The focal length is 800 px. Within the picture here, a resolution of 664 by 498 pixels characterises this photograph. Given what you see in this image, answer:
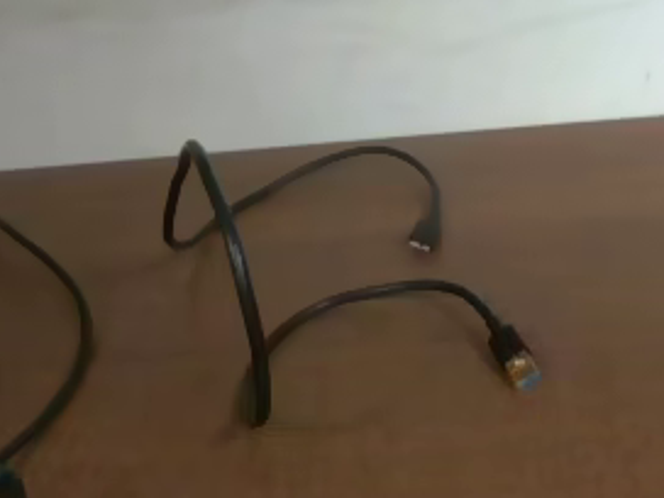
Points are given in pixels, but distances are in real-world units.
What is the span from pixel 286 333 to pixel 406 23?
0.898 feet

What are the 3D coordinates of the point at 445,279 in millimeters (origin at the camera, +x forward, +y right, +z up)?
(443, 65, -17)

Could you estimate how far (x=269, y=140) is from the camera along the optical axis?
641 mm

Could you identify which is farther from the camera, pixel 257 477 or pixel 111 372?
pixel 111 372

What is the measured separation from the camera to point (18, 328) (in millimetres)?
471

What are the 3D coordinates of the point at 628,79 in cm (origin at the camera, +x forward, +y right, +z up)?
(57.7, 22.5, 12.9)

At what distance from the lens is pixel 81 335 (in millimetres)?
452

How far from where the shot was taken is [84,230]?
56.2cm

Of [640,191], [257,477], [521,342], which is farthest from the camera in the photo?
[640,191]

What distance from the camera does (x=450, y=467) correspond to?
32.5 centimetres

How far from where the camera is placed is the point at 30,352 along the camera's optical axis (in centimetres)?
44.7

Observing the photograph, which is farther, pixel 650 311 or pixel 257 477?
pixel 650 311

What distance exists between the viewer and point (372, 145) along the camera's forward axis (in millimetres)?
612

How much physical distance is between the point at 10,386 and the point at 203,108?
284mm

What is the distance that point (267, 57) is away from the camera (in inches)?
23.86

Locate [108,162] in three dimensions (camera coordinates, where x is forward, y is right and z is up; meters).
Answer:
(0.667, -0.178, 0.071)

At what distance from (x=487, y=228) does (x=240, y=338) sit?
0.541 ft

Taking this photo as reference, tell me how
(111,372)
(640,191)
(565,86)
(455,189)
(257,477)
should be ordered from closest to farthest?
(257,477), (111,372), (640,191), (455,189), (565,86)

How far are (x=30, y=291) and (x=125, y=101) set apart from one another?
7.77 inches

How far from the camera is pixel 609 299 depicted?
15.82 inches

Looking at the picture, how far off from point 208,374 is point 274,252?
116 mm

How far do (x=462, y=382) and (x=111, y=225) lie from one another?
0.298 m

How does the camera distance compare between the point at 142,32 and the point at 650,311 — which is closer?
the point at 650,311
